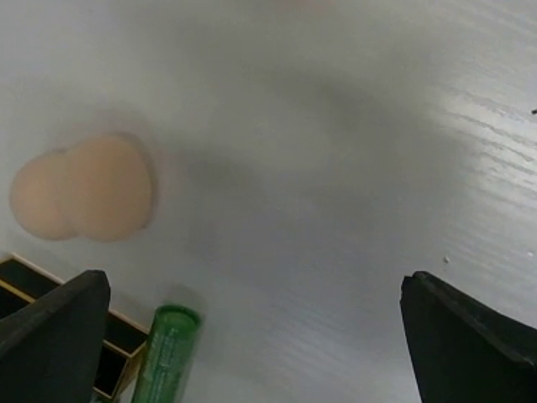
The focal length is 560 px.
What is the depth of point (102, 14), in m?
0.22
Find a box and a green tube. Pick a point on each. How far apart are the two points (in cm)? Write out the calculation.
Box: pixel (9, 284), depth: about 22.5 cm
Green tube: pixel (157, 393), depth: about 22.1 cm
Gap in the image plane: about 7.5 cm
Depth gap = 22.5 - 22.1 = 0.4 cm
Distance = sqrt(gap in the image plane^2 + depth gap^2) = sqrt(7.5^2 + 0.4^2) = 7.5 cm
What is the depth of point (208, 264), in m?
0.22
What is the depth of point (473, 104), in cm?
19.3
